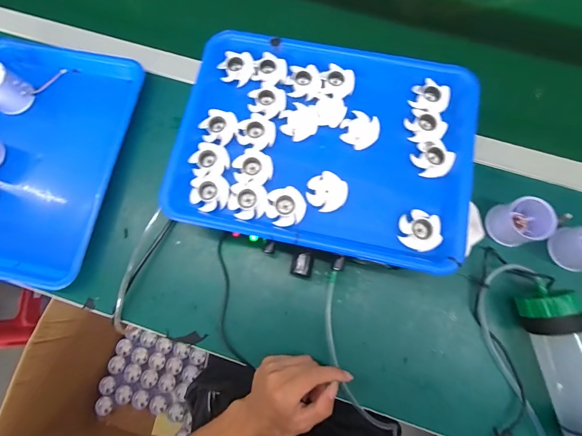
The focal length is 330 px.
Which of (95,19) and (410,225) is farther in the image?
(95,19)

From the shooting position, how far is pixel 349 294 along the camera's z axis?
0.425 m

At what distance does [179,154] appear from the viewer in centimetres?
37.6

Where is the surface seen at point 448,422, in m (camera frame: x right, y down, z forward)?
(0.186, 0.242, 0.397)

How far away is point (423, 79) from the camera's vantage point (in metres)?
0.401

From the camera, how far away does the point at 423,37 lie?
0.962 meters

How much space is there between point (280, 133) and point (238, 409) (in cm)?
33.3

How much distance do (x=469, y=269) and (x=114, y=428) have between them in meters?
1.177

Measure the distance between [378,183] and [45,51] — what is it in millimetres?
527

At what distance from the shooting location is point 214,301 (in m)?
0.425

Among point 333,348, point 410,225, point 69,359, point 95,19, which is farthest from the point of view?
point 95,19

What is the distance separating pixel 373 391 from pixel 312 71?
15.75 inches

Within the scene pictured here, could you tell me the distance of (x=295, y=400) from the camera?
34.2 cm

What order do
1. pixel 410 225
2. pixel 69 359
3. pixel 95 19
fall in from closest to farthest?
pixel 410 225 < pixel 69 359 < pixel 95 19

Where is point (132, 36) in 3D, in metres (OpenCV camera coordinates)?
(-0.510, -0.584, 1.020)

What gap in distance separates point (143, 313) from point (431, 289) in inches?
14.65

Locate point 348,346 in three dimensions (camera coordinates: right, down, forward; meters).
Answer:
(0.072, 0.160, 0.414)

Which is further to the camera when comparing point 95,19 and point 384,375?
point 95,19

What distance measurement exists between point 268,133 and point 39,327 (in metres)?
0.708

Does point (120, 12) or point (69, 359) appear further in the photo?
point (120, 12)

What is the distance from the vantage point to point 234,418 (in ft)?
1.262

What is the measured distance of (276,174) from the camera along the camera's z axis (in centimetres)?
38.4

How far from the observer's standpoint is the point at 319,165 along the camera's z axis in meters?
0.394
